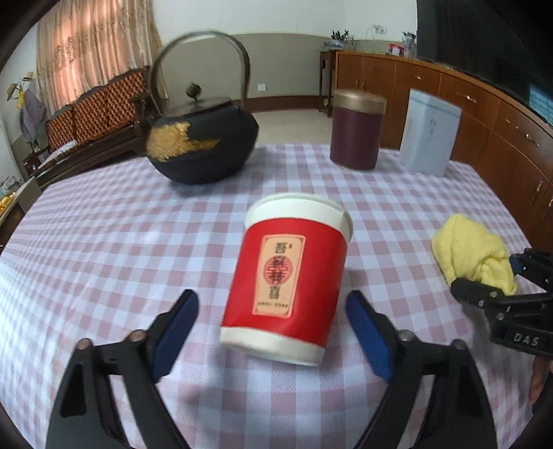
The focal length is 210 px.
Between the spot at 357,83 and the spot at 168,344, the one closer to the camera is the spot at 168,344.
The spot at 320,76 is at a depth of 1.79m.
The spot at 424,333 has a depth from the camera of 0.11m.
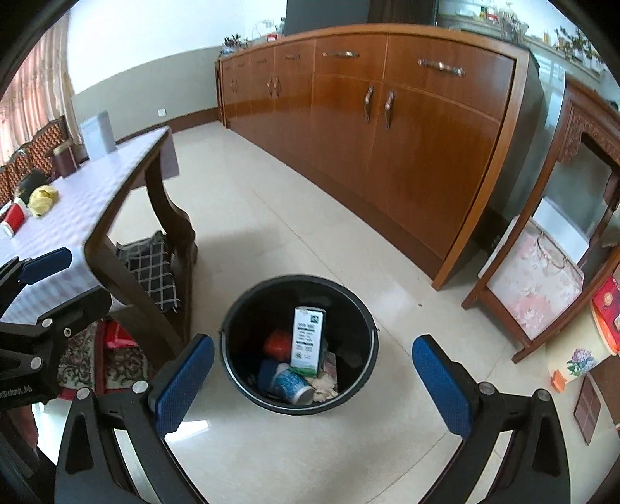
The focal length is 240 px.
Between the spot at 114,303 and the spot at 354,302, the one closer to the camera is the spot at 114,303.
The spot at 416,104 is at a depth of 0.49m.
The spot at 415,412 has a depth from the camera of 0.46m.
